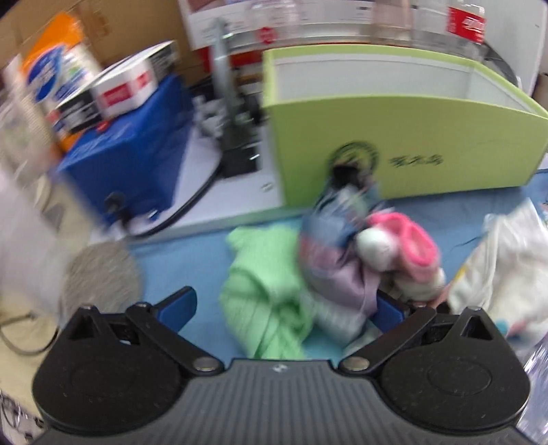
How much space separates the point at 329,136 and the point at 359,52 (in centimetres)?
17.0

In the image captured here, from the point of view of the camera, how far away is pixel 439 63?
0.223 meters

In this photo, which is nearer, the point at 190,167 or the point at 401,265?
the point at 401,265

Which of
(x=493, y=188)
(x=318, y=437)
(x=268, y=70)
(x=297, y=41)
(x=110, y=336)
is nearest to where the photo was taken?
(x=318, y=437)

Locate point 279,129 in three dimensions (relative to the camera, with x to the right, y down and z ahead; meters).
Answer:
(-0.002, -0.056, 0.139)

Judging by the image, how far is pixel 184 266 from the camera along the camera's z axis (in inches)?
7.64

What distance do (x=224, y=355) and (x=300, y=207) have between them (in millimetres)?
119

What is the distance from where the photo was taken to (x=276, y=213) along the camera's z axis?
0.670 feet

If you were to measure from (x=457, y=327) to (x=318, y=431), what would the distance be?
0.061m

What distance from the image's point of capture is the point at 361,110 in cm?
13.0

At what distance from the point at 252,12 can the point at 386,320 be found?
0.319m

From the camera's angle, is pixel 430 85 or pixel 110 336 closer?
pixel 110 336

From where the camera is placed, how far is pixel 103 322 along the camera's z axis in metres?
0.068

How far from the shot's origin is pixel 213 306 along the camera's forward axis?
0.172 metres

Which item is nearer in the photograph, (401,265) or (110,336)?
(110,336)

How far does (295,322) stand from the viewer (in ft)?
0.438

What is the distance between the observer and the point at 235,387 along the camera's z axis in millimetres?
50

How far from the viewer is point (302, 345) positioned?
14.7cm

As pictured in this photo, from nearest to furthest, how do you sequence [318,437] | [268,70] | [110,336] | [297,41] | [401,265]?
[318,437] → [110,336] → [401,265] → [268,70] → [297,41]

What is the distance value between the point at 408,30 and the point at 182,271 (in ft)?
1.277

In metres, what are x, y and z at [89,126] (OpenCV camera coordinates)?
(-0.191, -0.101, 0.184)

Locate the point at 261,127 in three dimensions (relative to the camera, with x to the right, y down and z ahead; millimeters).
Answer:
(-25, -116, 279)

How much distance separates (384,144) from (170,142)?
7.86 inches
